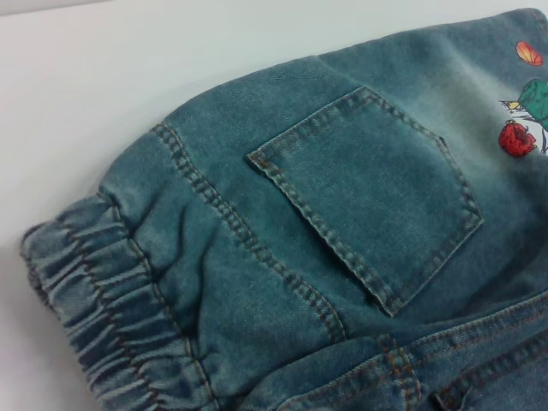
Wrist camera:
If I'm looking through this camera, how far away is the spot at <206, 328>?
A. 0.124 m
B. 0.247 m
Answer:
B
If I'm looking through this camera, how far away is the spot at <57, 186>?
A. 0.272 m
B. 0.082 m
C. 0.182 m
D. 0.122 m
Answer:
A
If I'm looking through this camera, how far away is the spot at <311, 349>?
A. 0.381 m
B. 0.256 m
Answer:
B
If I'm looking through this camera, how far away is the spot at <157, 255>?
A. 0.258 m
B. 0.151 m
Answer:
A
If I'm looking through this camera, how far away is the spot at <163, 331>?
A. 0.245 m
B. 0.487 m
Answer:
A
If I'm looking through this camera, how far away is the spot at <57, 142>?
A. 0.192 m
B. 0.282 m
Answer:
B
